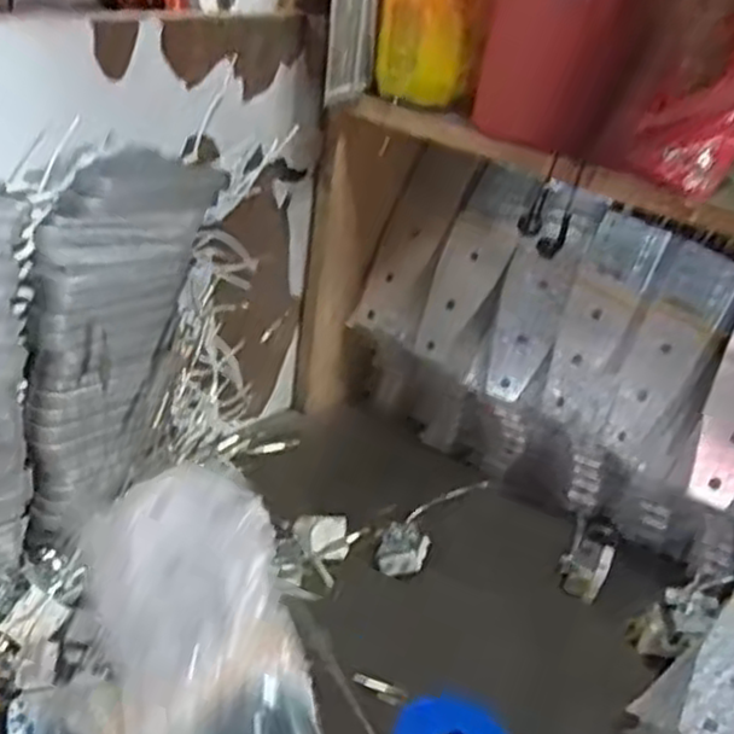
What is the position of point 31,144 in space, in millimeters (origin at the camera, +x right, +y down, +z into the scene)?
(-208, -137, 539)

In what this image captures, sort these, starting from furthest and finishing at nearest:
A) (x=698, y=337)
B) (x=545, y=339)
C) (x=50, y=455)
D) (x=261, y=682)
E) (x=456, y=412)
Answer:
(x=456, y=412) → (x=545, y=339) → (x=698, y=337) → (x=50, y=455) → (x=261, y=682)

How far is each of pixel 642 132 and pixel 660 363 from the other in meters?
0.16

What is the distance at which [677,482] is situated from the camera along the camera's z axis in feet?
2.09

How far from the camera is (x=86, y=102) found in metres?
0.55

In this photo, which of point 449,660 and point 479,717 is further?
point 449,660

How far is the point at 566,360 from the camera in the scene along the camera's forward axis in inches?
26.78

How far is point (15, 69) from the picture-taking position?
20.20 inches

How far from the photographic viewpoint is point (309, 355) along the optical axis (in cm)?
81.3

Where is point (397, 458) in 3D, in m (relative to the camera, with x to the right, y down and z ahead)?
(0.029, 0.089, 0.827)

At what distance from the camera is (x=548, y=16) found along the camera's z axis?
55.9 centimetres

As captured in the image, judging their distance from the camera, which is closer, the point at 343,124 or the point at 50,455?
the point at 50,455

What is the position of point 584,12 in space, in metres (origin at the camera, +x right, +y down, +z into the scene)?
(0.126, -0.204, 0.537)

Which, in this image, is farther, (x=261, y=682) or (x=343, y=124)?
(x=343, y=124)

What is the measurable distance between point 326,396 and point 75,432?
31.9 centimetres

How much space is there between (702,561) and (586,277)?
0.801 feet

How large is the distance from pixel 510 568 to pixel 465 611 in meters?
0.06

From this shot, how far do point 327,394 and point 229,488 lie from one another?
0.47 metres

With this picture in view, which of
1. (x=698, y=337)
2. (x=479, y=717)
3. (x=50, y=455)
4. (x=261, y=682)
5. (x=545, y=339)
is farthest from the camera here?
(x=545, y=339)

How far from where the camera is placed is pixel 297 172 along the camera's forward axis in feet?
2.38

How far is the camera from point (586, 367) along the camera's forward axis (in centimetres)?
66.8

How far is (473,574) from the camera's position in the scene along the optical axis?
0.77 m

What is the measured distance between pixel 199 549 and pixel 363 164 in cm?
48.1
